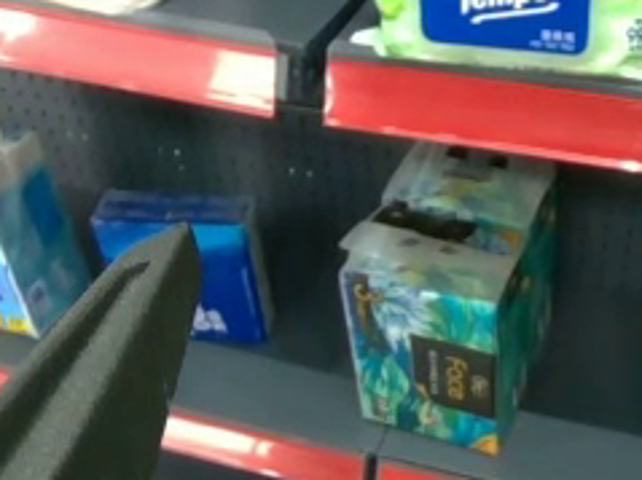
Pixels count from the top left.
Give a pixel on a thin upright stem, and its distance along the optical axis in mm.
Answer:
thin upright stem not found
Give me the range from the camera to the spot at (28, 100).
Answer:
around 1072 millimeters
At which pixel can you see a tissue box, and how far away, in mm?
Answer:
(449, 301), 669 millimeters
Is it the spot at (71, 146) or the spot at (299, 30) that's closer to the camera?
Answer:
the spot at (299, 30)
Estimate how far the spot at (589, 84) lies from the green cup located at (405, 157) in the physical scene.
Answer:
no green cup in view
